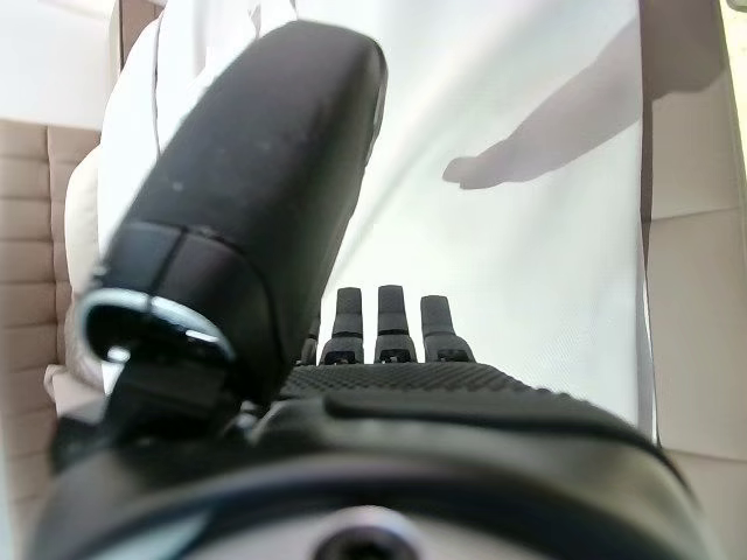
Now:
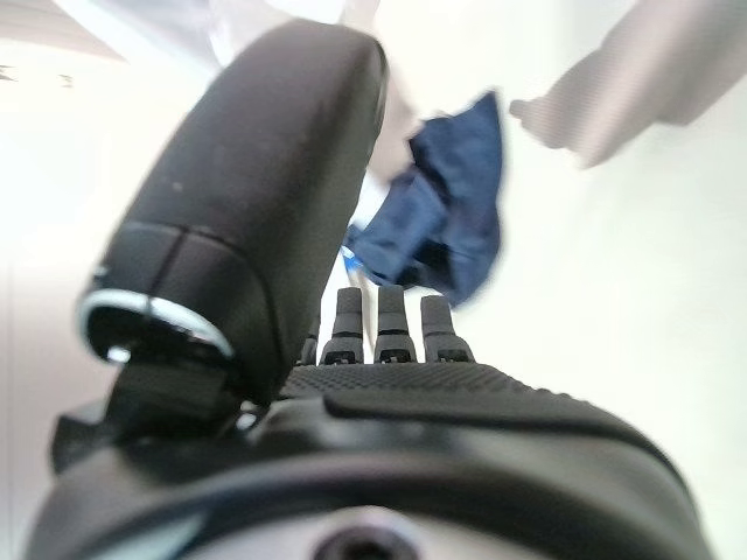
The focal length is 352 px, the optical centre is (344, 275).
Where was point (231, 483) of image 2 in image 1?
on the gripper
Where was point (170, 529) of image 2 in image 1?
on the gripper
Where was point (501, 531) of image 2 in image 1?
on the gripper
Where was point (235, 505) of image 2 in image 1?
on the gripper
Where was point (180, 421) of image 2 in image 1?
on the gripper
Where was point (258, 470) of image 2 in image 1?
on the gripper
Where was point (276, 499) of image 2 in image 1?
on the gripper
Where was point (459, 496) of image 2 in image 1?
on the gripper
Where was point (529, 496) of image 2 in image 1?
on the gripper
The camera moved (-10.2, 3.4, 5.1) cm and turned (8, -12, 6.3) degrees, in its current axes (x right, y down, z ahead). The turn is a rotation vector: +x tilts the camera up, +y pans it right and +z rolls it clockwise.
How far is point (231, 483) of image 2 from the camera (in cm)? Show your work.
Same point in image 1: it moves with the camera, so can't triangulate
Depth by eye ~ 4.6 cm
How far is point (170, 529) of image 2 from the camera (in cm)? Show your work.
Same point in image 1: it moves with the camera, so can't triangulate
Depth by eye ~ 4.5 cm
